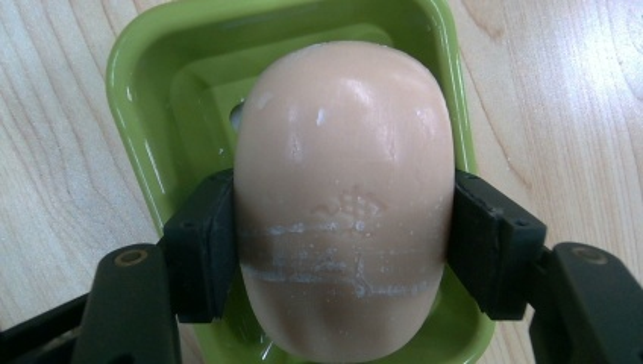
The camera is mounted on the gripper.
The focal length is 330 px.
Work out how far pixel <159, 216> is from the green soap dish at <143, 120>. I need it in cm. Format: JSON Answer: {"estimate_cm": 2.5}
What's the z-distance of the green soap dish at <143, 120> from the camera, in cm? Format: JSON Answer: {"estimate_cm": 8.0}
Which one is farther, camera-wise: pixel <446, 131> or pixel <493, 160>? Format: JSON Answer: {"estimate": "pixel <493, 160>"}
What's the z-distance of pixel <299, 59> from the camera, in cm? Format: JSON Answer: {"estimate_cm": 7.7}
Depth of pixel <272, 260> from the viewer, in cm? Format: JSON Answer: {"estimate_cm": 8.0}
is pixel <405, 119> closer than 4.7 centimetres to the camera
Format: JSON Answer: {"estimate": false}
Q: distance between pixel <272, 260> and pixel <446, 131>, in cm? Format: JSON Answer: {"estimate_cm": 5.3}
